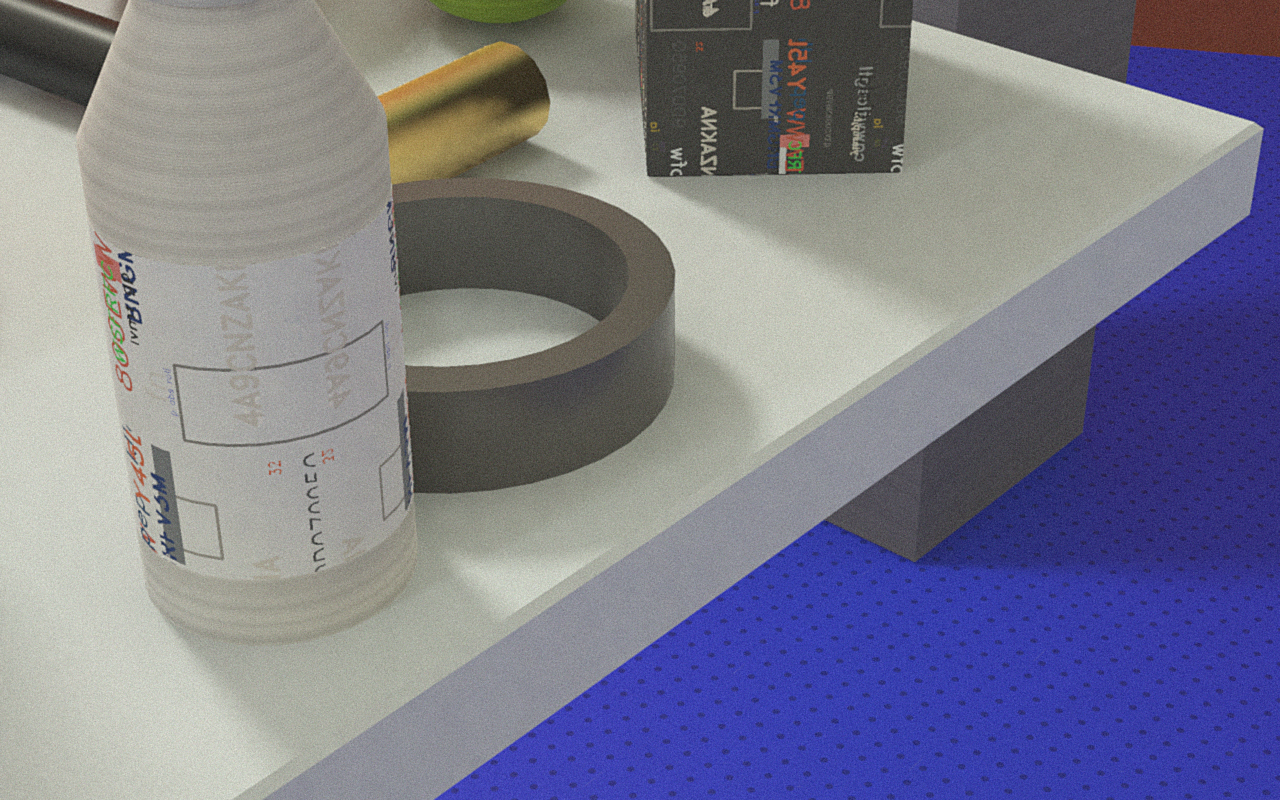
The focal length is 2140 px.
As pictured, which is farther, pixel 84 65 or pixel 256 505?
pixel 84 65

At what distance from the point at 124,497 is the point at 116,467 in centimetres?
1.2

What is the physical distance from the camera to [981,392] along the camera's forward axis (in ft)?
1.67

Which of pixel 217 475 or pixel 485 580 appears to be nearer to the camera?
pixel 217 475

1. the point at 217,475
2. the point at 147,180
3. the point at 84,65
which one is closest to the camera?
the point at 147,180

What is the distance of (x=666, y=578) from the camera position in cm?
43.0

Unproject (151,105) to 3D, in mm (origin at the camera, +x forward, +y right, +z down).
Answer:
(342, -78, -47)

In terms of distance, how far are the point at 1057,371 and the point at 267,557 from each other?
1674mm

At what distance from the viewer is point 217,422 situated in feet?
1.20

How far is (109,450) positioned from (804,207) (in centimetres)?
18.8

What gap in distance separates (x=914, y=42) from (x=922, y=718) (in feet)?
3.82

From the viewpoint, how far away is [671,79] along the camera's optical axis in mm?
539

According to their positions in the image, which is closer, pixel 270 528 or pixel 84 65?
pixel 270 528

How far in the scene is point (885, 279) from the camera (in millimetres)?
507

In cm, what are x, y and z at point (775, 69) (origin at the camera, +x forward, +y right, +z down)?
(53.9, 3.4, -8.3)

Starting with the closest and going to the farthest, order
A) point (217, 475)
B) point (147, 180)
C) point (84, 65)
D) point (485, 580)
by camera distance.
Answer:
point (147, 180)
point (217, 475)
point (485, 580)
point (84, 65)

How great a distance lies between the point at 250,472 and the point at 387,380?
0.03 m

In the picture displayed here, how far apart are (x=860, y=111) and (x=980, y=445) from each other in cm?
140.2

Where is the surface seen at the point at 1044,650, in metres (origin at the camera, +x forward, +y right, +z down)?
(1.801, 0.341, 0.211)

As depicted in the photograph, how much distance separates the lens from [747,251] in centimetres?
51.9

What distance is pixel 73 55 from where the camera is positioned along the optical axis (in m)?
0.57

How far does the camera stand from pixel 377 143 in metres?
0.36

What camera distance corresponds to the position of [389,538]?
0.39 m
